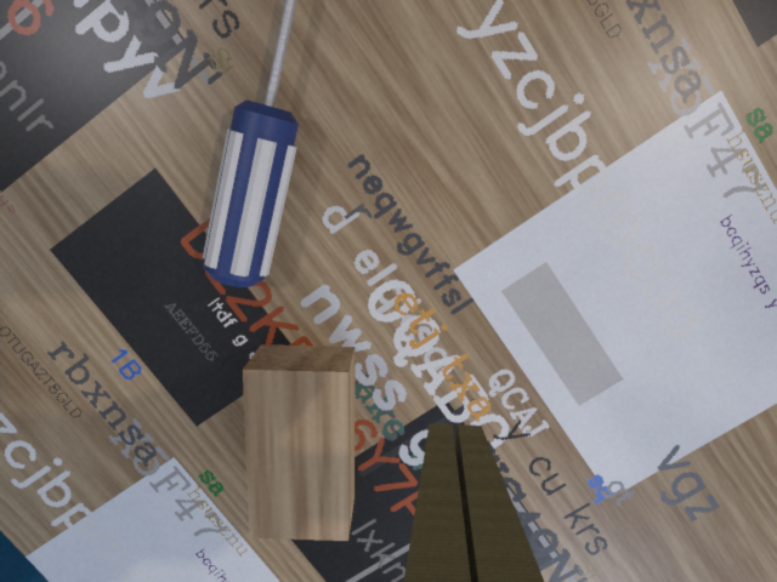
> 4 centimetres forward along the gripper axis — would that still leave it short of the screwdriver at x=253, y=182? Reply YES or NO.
YES
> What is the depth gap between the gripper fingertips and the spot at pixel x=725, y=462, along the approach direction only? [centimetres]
Approximately 8.5 centimetres
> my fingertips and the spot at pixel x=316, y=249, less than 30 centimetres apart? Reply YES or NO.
YES
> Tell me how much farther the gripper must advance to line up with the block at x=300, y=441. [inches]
Approximately 2.5 inches
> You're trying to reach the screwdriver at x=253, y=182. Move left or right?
Left
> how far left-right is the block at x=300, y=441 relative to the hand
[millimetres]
44 millimetres to the left
